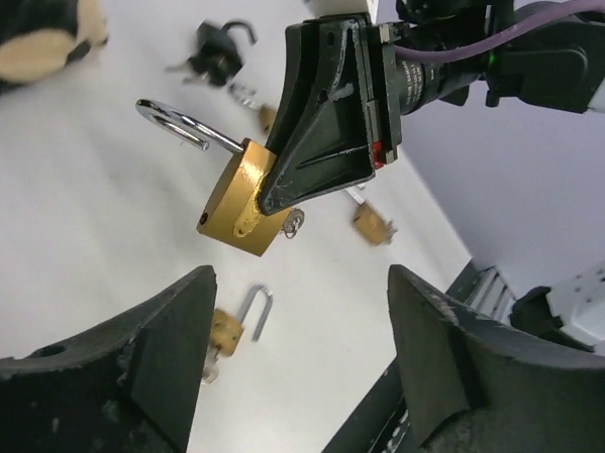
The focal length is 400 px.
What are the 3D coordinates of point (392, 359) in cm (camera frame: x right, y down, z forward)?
(10.2, 15.1, 44.5)

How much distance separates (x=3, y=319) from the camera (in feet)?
0.743

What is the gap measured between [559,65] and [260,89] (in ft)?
1.221

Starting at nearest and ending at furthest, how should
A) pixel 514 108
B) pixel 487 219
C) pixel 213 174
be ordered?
pixel 213 174 < pixel 514 108 < pixel 487 219

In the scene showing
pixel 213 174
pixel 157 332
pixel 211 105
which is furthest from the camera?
pixel 211 105

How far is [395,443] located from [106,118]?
40.3cm

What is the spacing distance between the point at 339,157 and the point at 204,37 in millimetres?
308

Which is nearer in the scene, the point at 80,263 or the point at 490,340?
the point at 490,340

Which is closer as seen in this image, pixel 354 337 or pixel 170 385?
pixel 170 385

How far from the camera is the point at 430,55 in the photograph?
0.829 feet

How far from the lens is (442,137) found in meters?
0.799

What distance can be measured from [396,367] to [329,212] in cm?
20.2

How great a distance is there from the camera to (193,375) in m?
0.118

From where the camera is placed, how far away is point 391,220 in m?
0.603

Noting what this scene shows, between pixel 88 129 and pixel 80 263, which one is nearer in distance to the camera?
pixel 80 263

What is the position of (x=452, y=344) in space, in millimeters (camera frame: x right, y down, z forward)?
(32, 25, 83)

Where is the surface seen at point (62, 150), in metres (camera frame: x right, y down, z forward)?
(-0.184, -0.058, 0.299)

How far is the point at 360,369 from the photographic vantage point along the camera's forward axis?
1.318 feet

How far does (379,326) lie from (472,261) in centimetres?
40.2

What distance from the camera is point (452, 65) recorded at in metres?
0.273

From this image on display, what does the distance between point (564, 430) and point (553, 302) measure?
1.604ft

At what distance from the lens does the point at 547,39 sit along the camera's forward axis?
249mm

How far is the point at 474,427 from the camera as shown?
73mm
